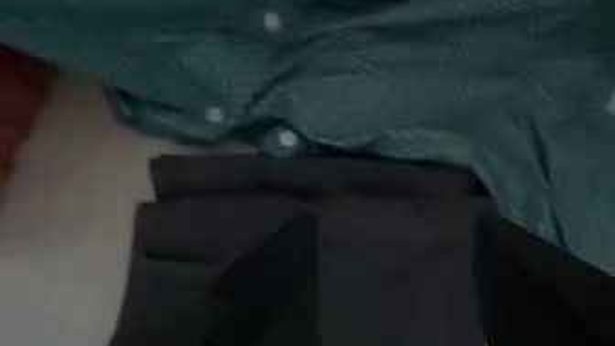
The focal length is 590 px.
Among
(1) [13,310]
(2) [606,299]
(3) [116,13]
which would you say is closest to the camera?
(2) [606,299]

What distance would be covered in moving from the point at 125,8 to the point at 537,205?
12.06 inches

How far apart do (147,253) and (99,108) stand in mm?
135

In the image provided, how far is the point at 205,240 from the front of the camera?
0.420 metres

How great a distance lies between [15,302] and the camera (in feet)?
1.550

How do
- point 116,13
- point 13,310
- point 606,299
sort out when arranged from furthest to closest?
point 13,310 → point 116,13 → point 606,299

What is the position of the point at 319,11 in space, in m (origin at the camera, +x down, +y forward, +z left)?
(-0.115, 0.418, -0.009)

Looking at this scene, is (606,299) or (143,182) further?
(143,182)

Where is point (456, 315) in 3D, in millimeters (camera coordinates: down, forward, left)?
(93, 387, -99)

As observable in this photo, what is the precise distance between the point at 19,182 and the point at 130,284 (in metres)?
0.135

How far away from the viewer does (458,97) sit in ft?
1.411

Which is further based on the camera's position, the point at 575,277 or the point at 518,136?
the point at 518,136

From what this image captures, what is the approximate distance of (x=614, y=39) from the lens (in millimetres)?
436

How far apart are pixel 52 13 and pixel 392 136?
0.728 feet

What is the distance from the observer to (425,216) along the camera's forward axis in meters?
0.395

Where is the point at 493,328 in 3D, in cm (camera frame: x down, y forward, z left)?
(2.5, 9.6, -3.0)

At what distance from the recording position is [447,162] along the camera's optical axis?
407 mm

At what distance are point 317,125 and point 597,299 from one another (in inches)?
13.50

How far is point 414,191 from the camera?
1.312 feet

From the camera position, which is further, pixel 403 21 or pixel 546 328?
pixel 403 21

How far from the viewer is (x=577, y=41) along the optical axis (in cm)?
43.6

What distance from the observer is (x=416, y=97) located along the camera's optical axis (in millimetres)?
425

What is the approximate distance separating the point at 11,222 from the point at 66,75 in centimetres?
12.4
